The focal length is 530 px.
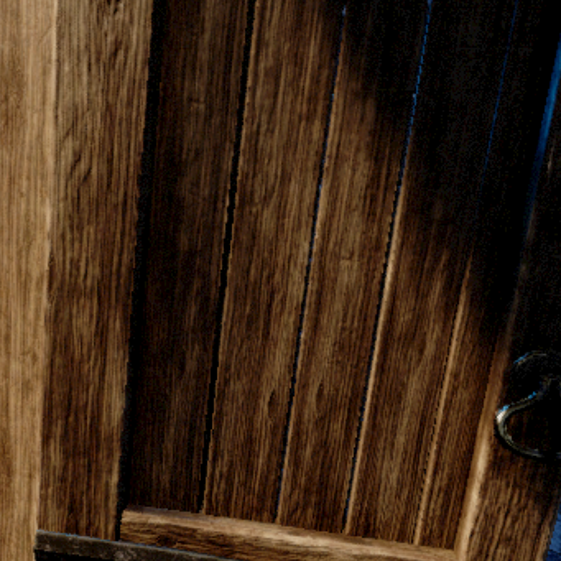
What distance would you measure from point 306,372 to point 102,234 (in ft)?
1.22

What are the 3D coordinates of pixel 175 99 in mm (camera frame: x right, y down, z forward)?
(-151, -261, 800)

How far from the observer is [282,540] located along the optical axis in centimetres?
84

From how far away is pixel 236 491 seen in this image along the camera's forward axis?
866 millimetres

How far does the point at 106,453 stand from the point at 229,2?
70 cm

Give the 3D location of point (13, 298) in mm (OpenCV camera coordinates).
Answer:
(-502, 39, 1027)

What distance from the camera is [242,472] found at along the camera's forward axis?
861mm

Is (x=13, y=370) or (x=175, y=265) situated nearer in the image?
(x=175, y=265)

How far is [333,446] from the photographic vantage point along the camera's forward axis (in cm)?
84

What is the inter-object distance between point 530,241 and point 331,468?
0.47 meters

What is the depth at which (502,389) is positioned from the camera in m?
0.77

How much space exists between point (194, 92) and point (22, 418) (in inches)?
27.6

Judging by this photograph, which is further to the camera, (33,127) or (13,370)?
(13,370)

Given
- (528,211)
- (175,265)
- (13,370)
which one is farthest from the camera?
(13,370)

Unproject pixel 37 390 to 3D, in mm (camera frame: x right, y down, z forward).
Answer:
(-452, 211, 999)

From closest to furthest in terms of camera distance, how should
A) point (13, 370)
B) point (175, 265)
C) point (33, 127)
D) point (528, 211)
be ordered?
point (528, 211) → point (175, 265) → point (33, 127) → point (13, 370)

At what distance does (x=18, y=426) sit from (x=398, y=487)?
2.42 feet

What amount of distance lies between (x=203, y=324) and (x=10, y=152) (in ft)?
1.66

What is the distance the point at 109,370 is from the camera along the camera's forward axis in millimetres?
822

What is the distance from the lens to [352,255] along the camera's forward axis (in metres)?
0.80

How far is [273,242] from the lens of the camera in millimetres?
811

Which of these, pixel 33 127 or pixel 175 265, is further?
pixel 33 127

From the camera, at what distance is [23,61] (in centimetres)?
97
